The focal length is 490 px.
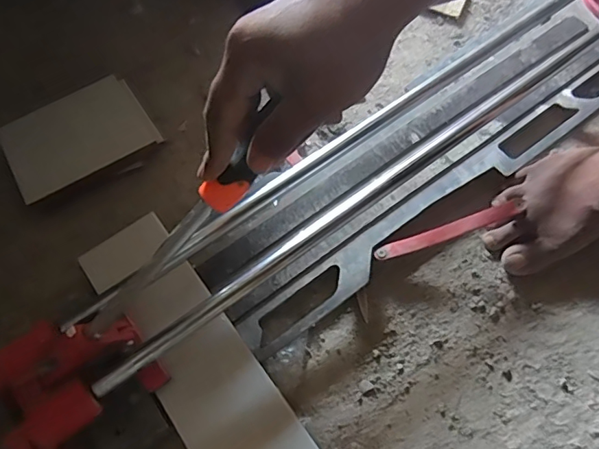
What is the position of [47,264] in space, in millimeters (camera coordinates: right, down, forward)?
(-251, 40, 478)

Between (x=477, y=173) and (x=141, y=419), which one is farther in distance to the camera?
(x=477, y=173)

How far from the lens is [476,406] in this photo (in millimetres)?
426

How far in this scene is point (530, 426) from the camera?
1.377 feet

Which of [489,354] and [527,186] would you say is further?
[527,186]

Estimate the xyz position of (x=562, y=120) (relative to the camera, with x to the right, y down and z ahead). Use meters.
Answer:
(0.281, -0.111, 0.541)

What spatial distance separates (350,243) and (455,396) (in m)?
0.16

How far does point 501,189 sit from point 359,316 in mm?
198

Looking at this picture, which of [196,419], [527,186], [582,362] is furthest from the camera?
[527,186]

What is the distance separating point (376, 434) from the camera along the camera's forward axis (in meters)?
0.41

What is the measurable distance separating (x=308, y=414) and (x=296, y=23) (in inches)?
12.41

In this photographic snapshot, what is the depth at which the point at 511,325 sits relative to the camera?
0.46m

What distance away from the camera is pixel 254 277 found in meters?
0.39

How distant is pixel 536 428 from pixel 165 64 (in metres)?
0.54

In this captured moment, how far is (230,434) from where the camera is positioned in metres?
0.38

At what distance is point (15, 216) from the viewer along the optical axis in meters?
0.51

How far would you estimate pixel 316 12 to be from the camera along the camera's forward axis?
0.24m

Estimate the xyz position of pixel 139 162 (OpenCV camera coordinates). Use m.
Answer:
(-0.171, -0.066, 0.517)

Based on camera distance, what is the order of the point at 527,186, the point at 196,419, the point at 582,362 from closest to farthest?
the point at 196,419 < the point at 582,362 < the point at 527,186

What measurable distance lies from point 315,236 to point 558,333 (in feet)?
0.80

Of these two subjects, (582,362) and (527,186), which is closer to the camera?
(582,362)

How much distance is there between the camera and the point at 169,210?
1.668ft

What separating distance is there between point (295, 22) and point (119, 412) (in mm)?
325
